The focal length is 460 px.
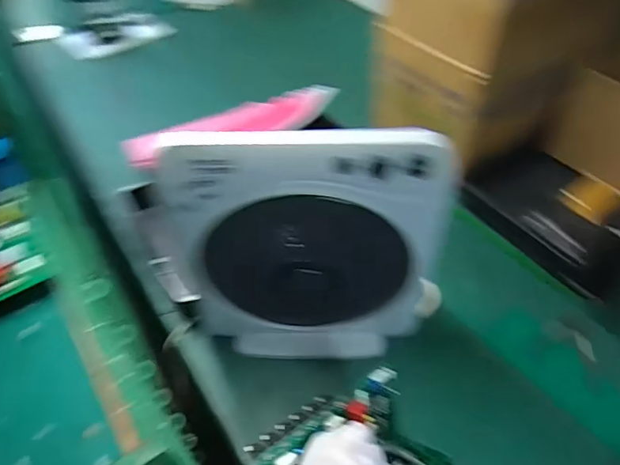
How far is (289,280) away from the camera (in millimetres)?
664

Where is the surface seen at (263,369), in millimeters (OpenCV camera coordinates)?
(-77, 229, 771)

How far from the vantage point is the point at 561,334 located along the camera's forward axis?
2.699ft

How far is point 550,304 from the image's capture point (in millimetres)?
849

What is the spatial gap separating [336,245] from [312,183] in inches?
4.01

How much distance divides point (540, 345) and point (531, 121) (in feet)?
1.663

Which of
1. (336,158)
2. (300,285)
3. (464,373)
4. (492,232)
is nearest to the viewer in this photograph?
(336,158)

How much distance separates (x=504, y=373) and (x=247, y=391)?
44.9 cm

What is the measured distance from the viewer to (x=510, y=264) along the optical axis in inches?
35.51

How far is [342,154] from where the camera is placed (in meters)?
0.539

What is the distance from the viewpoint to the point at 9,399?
1.847 ft

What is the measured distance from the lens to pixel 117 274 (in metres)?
1.030

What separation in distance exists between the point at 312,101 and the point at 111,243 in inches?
22.31

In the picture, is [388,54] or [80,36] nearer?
[388,54]

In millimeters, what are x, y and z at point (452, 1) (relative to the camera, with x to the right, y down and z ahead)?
(319, -517, 1031)

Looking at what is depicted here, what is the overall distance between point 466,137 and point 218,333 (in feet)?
2.156

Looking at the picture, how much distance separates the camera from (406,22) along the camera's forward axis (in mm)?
1124

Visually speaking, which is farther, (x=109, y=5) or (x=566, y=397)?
(x=109, y=5)

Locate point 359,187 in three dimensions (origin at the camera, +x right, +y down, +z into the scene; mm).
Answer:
(61, -55, 570)

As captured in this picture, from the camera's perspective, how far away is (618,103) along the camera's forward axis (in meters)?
1.245

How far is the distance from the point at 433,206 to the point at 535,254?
0.444 m

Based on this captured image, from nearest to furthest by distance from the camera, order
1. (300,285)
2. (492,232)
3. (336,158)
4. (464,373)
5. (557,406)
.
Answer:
(336,158)
(300,285)
(557,406)
(464,373)
(492,232)

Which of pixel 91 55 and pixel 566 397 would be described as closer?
pixel 566 397
